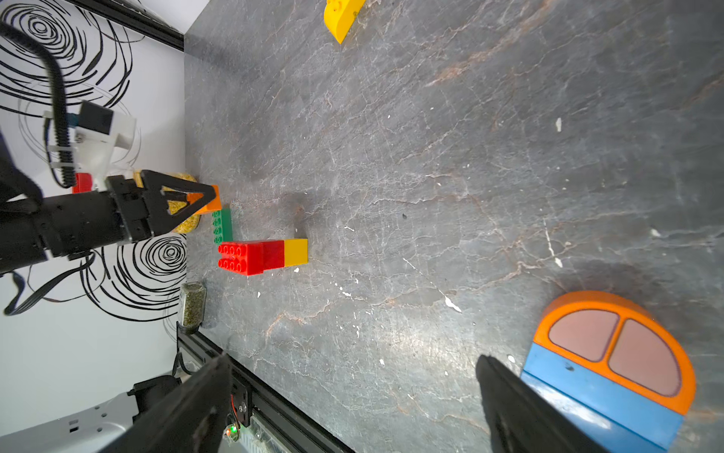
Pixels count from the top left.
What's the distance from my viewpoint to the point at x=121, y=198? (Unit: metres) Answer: approx. 0.256 m
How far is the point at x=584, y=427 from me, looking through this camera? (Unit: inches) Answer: approx. 5.7 in
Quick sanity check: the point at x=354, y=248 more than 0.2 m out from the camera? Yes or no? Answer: yes
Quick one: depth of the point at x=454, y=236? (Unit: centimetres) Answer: approx. 22.3 cm
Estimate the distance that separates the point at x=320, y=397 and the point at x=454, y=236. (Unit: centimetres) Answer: approx. 26.9 cm
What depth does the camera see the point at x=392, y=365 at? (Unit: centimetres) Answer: approx. 26.6 cm
